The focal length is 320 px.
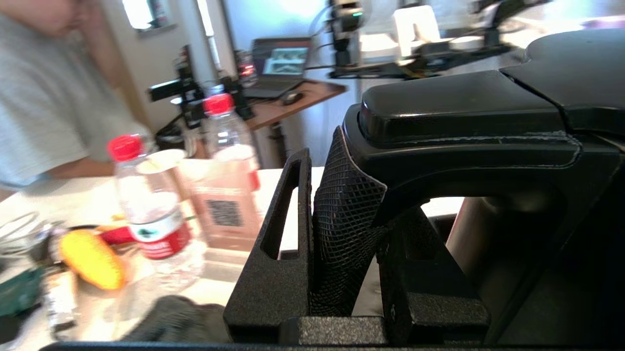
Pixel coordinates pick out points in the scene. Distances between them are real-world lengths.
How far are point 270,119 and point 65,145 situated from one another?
0.578m

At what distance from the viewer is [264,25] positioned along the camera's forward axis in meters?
1.523

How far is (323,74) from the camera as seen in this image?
1435 millimetres

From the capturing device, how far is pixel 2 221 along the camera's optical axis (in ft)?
2.030

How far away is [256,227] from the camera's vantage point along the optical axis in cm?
42.7

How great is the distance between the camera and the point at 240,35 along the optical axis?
5.148 feet

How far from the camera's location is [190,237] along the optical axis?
0.410m

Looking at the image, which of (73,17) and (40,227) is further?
(73,17)

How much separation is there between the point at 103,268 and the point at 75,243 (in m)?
0.068

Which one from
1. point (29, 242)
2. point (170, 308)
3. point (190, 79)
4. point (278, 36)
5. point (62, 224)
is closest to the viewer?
point (170, 308)

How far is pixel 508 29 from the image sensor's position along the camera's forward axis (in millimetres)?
1359

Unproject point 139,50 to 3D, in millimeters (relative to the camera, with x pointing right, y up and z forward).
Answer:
(-1635, 1216, 2967)

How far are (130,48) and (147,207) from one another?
3130 millimetres

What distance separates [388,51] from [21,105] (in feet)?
4.459

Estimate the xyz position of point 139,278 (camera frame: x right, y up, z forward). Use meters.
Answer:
(-0.244, -0.141, 0.445)

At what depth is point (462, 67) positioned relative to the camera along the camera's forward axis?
4.244ft

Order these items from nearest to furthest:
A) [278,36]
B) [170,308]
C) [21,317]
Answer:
[170,308] → [21,317] → [278,36]

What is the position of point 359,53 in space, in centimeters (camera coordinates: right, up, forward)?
(22.3, 60.9, 153.4)

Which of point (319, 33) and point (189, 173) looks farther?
point (319, 33)

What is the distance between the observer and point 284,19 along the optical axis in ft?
4.889

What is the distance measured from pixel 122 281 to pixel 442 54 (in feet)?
4.090

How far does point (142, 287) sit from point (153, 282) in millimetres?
14
